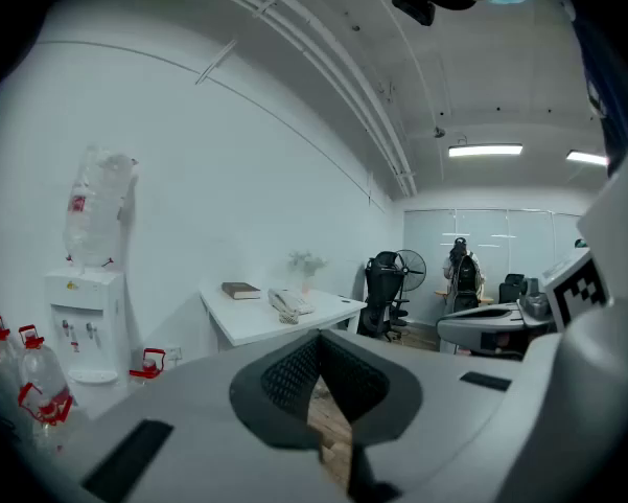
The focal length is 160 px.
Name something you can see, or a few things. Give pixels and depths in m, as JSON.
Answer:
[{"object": "pale telephone", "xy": [288, 303], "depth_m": 0.654}]

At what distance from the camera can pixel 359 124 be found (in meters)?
2.117

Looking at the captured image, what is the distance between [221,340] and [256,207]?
0.920 m

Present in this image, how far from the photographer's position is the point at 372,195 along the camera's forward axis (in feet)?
7.938

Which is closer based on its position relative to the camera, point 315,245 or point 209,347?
point 209,347

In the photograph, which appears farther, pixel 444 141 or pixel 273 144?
pixel 444 141

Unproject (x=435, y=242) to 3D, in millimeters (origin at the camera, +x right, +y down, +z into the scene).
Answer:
(2357, -182, 2619)

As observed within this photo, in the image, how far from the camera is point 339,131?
1700mm

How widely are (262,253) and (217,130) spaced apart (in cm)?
88.2

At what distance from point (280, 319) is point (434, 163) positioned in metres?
3.953

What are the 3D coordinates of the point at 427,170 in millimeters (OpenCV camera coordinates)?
(2460, -1750, 2750)

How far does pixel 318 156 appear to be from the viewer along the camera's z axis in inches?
57.15

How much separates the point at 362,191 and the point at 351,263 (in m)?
1.047

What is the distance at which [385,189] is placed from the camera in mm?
2923

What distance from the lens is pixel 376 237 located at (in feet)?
8.540

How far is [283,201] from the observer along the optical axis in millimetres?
1193

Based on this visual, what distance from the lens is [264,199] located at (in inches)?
42.29

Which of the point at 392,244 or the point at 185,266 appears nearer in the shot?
the point at 185,266
